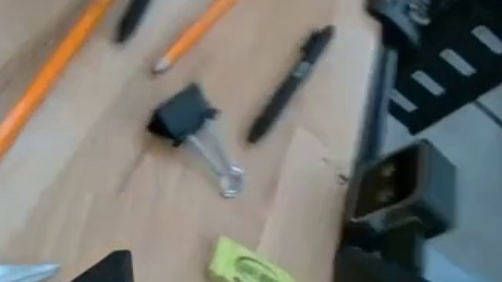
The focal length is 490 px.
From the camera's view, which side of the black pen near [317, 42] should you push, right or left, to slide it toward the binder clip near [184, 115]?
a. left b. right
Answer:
b.
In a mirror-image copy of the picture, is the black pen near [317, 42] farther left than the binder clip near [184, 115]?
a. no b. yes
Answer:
b.
